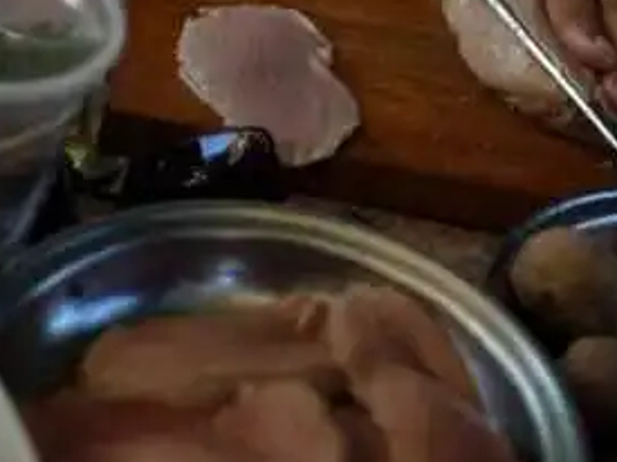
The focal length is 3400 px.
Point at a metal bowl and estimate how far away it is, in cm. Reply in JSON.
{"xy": [265, 270], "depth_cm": 129.7}
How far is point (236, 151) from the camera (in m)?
1.340
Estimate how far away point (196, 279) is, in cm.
129.0
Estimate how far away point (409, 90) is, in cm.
146.4
